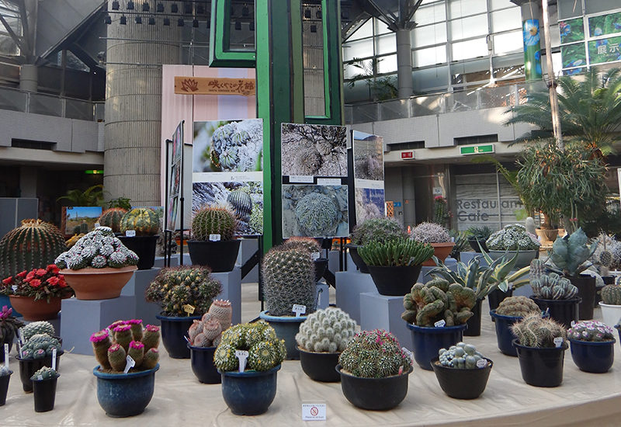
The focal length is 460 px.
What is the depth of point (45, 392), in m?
2.39
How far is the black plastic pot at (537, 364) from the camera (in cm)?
261.5
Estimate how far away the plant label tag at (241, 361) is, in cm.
230.5
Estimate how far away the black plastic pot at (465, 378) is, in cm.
244.1
